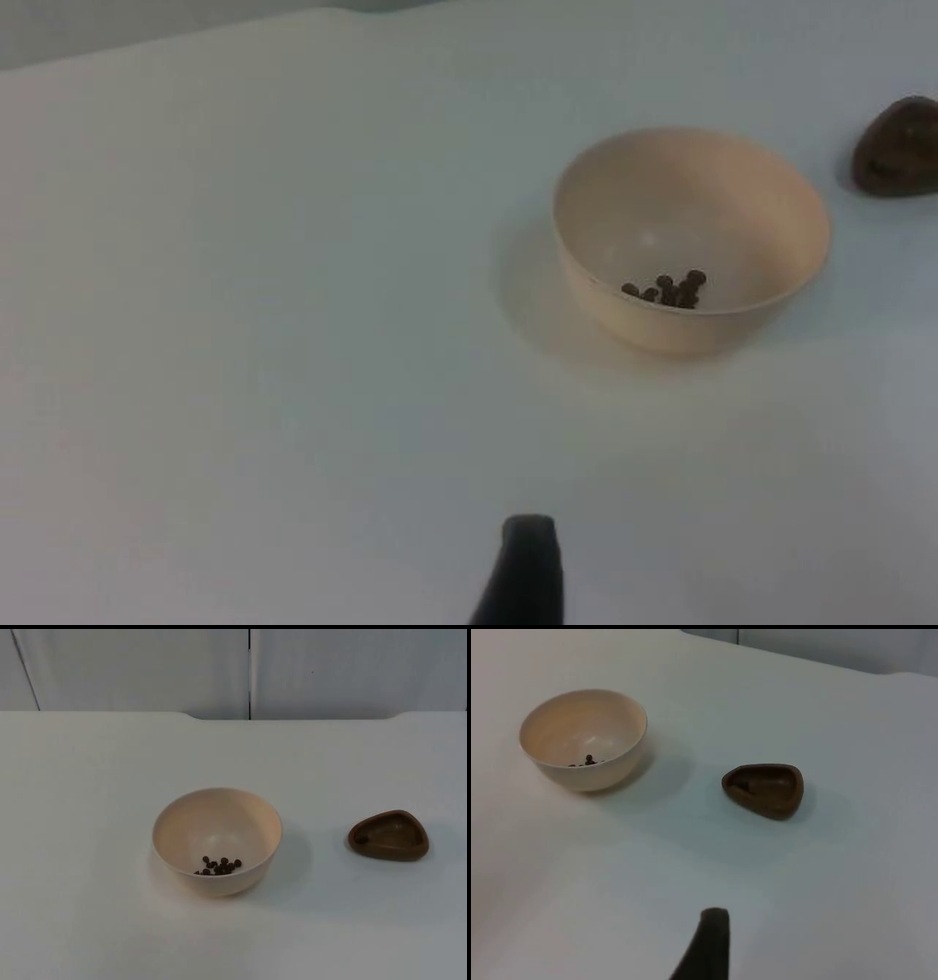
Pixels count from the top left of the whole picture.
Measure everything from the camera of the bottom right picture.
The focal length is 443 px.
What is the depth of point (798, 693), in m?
0.666
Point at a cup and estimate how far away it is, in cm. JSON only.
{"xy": [765, 788], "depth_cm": 52.4}
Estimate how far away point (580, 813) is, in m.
0.518
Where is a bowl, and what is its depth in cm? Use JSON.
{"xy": [559, 727], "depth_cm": 56.4}
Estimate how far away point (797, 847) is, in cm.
47.7
